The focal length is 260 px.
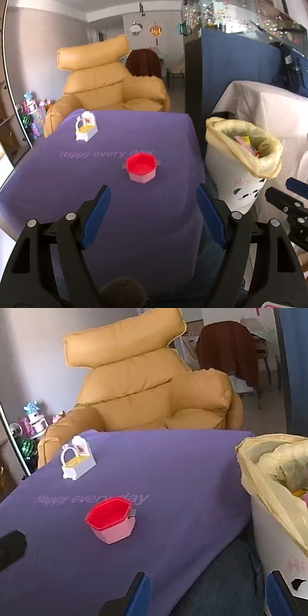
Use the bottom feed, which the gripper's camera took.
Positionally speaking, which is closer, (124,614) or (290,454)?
(124,614)

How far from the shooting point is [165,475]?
0.471 m

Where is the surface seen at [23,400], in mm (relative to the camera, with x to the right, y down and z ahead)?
(-1344, -676, 2326)

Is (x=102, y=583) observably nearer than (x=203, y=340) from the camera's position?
Yes

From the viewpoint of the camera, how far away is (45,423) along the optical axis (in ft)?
8.104

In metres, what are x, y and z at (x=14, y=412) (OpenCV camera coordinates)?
(-1.384, -0.539, 2.227)

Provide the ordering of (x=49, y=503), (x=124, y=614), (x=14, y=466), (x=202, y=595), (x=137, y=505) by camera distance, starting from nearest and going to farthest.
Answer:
(x=124, y=614) < (x=202, y=595) < (x=137, y=505) < (x=49, y=503) < (x=14, y=466)

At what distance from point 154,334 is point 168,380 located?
11.13 inches

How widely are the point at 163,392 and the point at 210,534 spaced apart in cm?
96.0

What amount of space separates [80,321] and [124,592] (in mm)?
3618

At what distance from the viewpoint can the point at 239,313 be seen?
146.81 inches

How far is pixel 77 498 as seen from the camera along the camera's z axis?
1.610 feet

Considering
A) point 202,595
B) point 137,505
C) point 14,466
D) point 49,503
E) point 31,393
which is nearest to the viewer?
point 202,595

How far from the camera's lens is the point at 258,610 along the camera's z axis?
283 mm

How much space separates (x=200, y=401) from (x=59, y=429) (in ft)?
1.646

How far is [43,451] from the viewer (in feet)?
2.757

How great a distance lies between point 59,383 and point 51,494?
259.6 cm

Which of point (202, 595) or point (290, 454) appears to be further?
point (290, 454)

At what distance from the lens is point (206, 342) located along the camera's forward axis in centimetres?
205.9

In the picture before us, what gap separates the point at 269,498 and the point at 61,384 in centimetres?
299.0

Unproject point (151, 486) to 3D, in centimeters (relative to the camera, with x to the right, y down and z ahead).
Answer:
(-0.4, 4.3, 44.7)

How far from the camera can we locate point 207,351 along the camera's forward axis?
6.847 feet

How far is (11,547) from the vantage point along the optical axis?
138mm
